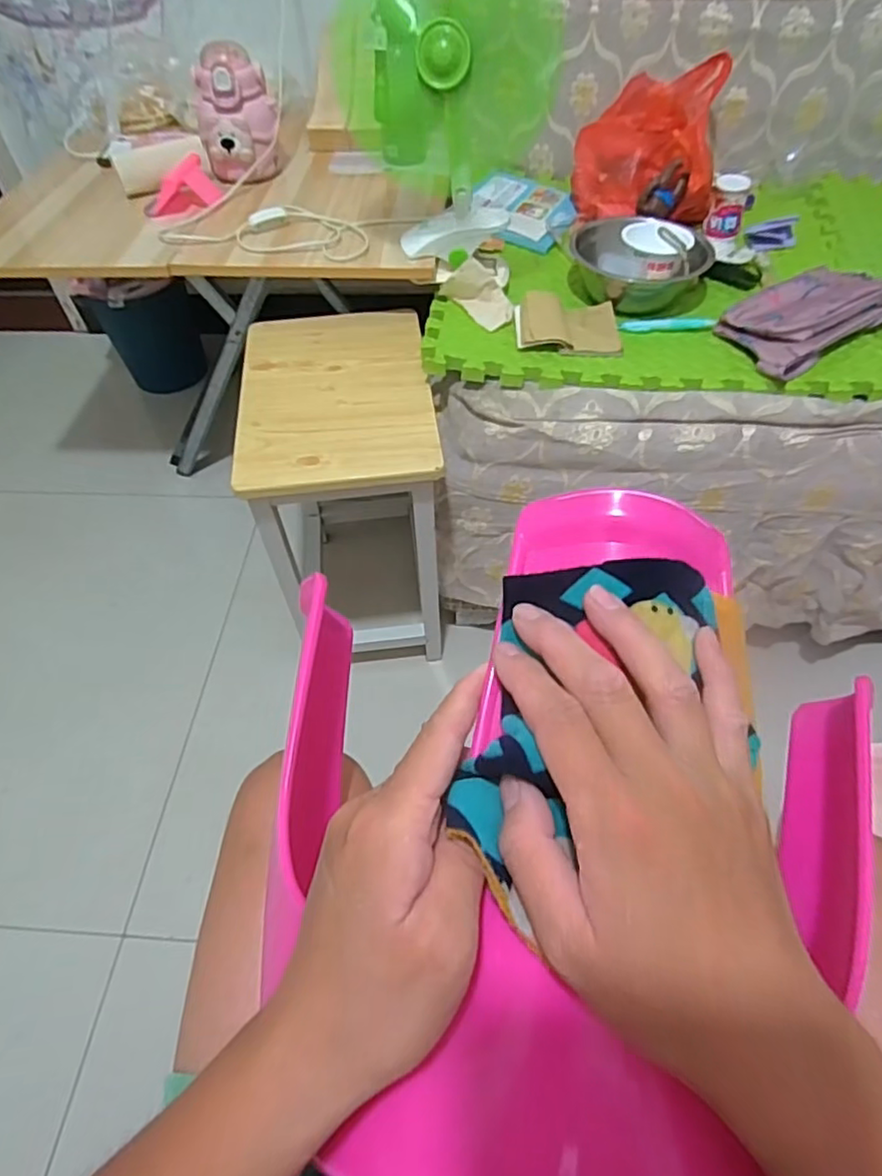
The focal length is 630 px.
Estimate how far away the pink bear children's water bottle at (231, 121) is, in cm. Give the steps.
Endpoints: (225, 40), (234, 184)
Actual size ≈ 21.8 cm
Size in pixels = √((234 - 225)² + (184 - 40)²) = 144 px
Depth = focal length · actual size / size in pixels = 630 · 21.8 / 144 = 95.4 cm
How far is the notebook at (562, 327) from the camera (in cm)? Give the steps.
Endpoints: (514, 323), (619, 331)
Actual size ≈ 13.5 cm
Size in pixels = √((619 - 514)² + (331 - 323)²) = 105 px
Depth = focal length · actual size / size in pixels = 630 · 13.5 / 105 = 81.0 cm
